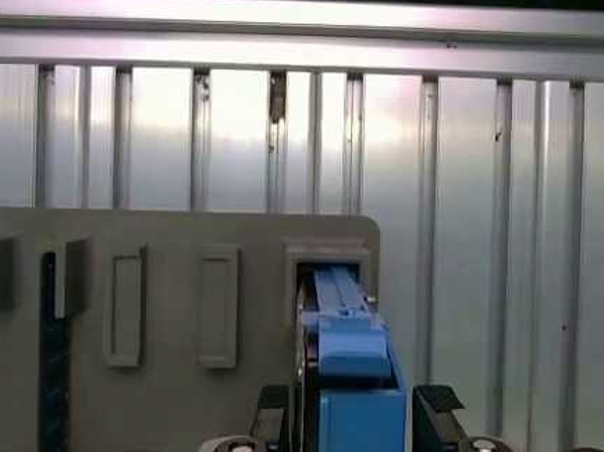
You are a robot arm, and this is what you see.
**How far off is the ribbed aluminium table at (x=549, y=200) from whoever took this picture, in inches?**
11.5

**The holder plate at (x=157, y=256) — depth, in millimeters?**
280

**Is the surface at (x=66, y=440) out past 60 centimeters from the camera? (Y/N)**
N

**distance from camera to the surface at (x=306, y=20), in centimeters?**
28.2

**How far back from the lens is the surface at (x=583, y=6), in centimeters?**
109.5

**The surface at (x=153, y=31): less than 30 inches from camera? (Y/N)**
Y

